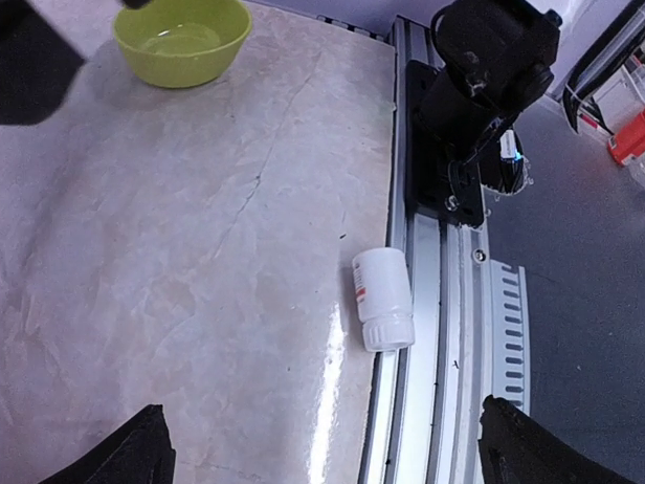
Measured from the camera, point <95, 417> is 158 millimeters away.
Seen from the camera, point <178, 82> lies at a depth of 250 millimeters.
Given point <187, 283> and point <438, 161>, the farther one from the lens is point <438, 161>.
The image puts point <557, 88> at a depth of 457 millimeters.
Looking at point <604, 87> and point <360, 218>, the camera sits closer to point <360, 218>.
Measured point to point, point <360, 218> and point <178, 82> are 173 millimeters apart.
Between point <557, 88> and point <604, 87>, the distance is 160 millimeters.
